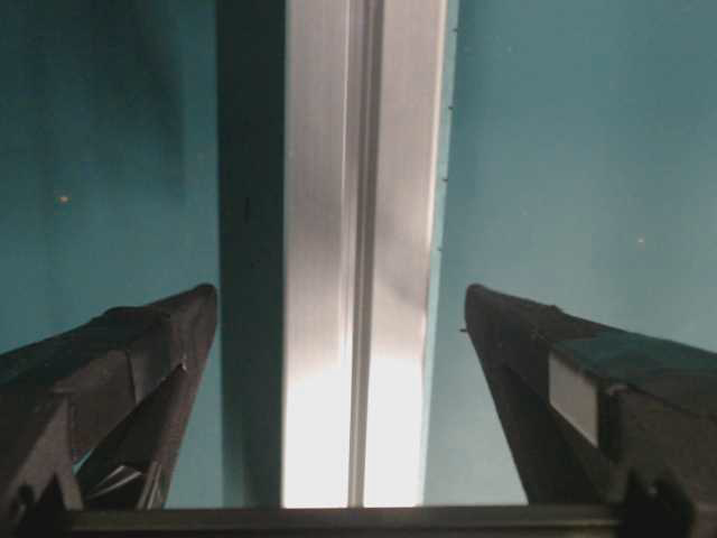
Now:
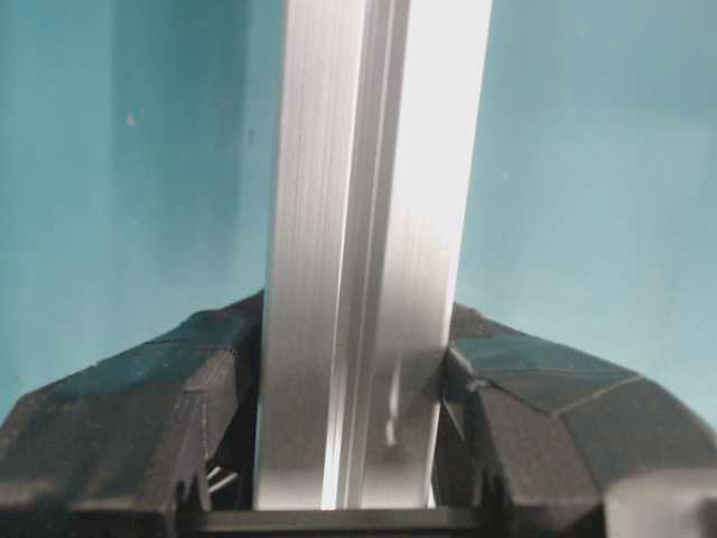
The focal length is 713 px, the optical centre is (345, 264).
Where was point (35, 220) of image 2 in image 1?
out of view
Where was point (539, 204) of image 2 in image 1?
[691, 237]
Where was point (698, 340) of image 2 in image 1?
out of view
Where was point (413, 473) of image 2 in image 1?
out of view
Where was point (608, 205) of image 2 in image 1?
out of view
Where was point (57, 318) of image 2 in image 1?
out of view
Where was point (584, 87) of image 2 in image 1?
out of view
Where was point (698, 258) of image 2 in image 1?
out of view
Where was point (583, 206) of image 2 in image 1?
out of view
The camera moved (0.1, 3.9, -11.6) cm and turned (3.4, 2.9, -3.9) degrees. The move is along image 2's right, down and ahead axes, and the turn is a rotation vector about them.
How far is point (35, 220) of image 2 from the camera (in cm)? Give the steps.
In image 1: out of view, so can't triangulate
Depth by eye ~ 32.0 cm
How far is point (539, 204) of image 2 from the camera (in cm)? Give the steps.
In image 1: (691, 237)
Lens distortion: small
Without the rotation = (691, 237) rotated by (-3.4, -2.9, 3.9) degrees = (647, 301)
Parallax in x = 647 - 539 = 108 px
Pixels from centre = 647 - 345 = 302 px
Depth = (focal length * move right - pixels from centre * move ahead) / parallax = (713 * 0.1 - 302 * (-11.6)) / 108 = (71.3 - (-3503.2)) / 108 = 3574.5 / 108 = 33.1 cm
